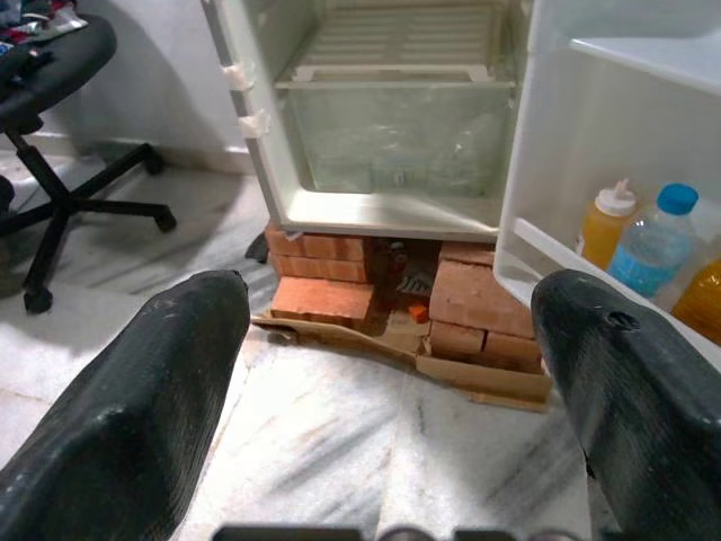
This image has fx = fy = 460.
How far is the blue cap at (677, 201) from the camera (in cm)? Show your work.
Actual span ≈ 2.7 cm
Endpoints: (677, 184), (677, 214)
Span in the image = 214 - 184 = 30 px
Depth = focal length · actual span / span in the image = 460 · 2.7 / 30 = 41.4 cm
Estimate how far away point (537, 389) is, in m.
0.808
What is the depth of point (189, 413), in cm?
7.0
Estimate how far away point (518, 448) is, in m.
0.781
